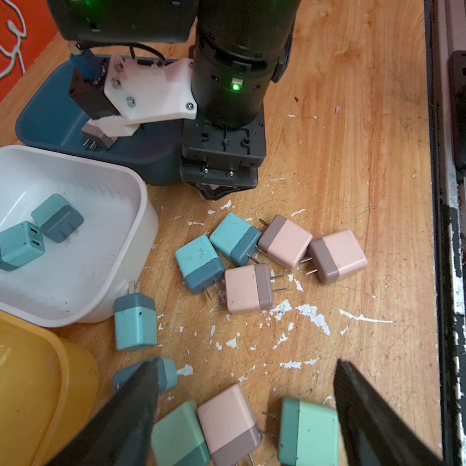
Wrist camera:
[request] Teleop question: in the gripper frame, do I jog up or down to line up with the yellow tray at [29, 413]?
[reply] Go down.
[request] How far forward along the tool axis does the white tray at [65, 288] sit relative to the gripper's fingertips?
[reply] 0.180 meters along the approach axis.
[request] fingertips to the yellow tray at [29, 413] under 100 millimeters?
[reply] Nope
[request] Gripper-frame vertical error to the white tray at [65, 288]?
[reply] Move the gripper 0.112 meters down.
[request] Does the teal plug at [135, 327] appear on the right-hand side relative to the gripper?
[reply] Nope
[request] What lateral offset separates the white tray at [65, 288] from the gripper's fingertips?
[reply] My estimate is 0.207 meters to the left.
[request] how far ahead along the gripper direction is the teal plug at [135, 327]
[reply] 0.113 meters more.
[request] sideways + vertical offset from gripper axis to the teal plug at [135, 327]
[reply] Shift 0.098 meters to the left and 0.100 meters down.
